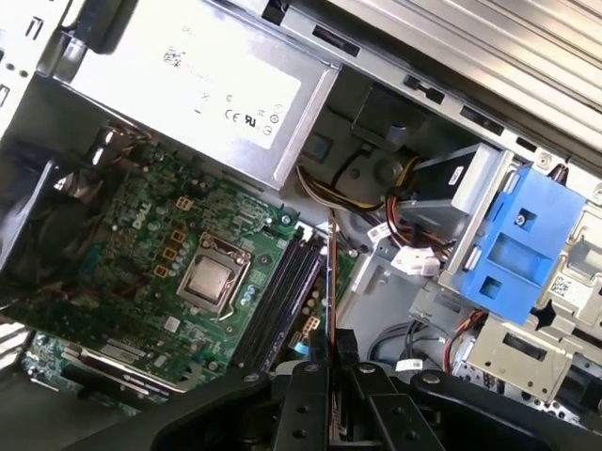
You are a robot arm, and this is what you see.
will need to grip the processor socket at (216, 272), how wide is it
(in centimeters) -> Best guess: 5.0 centimeters.
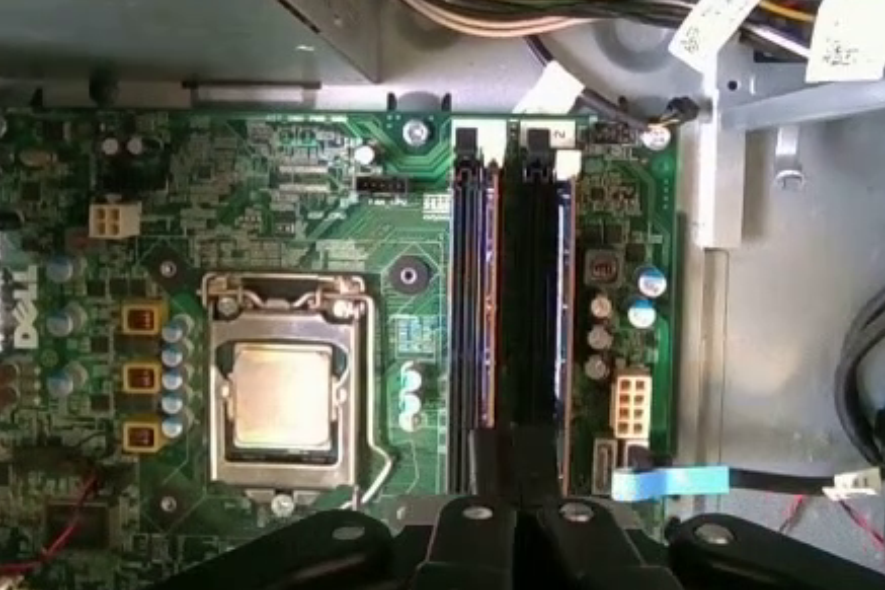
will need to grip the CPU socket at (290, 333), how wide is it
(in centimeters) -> Best guess: 4.7 centimeters.
